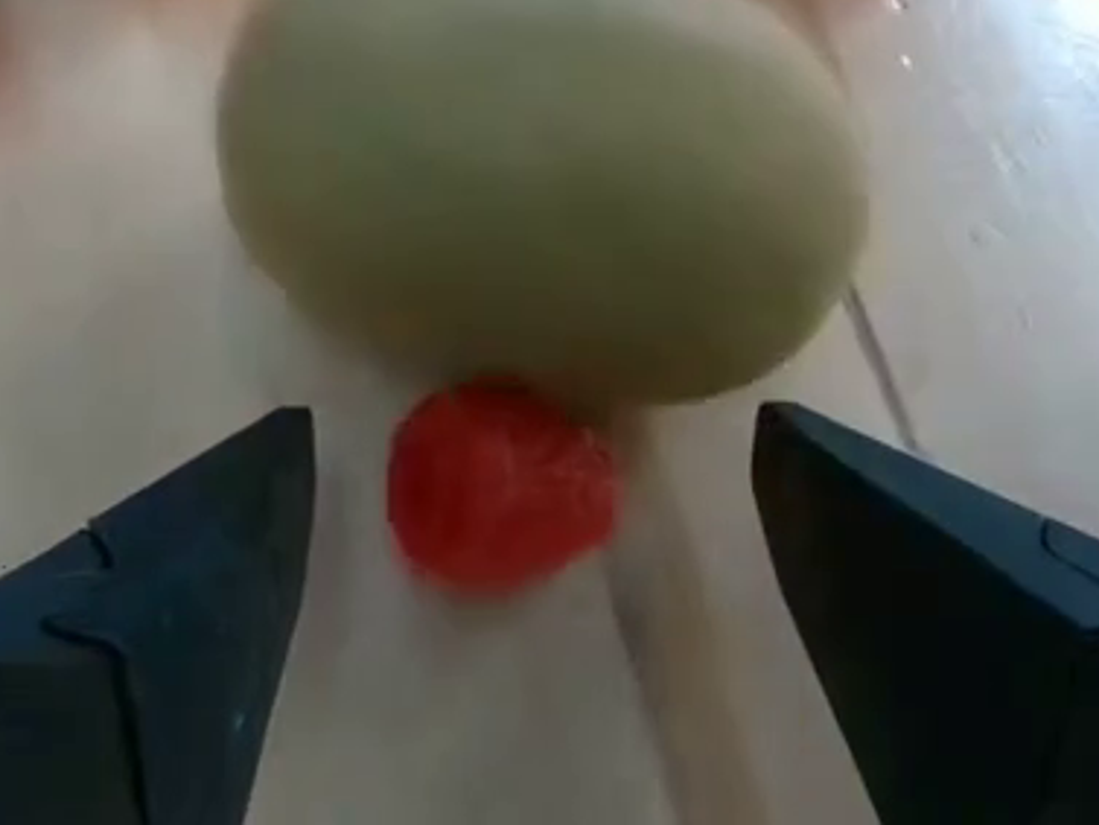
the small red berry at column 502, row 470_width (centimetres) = 2.6
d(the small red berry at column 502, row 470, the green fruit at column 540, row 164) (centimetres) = 3.4
